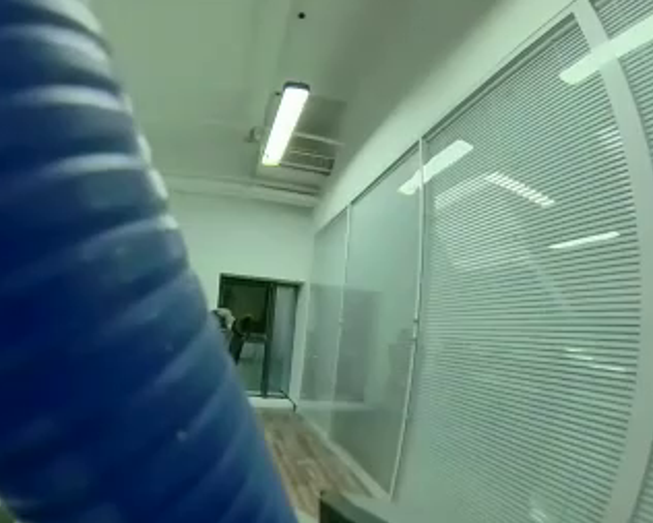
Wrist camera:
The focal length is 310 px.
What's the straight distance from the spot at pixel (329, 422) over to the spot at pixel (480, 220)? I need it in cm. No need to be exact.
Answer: 249 centimetres
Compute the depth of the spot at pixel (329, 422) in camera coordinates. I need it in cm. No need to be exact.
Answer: 302 centimetres
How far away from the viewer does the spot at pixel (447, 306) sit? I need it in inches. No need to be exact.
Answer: 68 inches
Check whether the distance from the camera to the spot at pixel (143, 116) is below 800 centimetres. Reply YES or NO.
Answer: YES
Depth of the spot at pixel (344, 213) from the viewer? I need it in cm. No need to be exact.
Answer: 367 centimetres
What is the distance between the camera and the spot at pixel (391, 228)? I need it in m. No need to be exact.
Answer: 2.54 metres
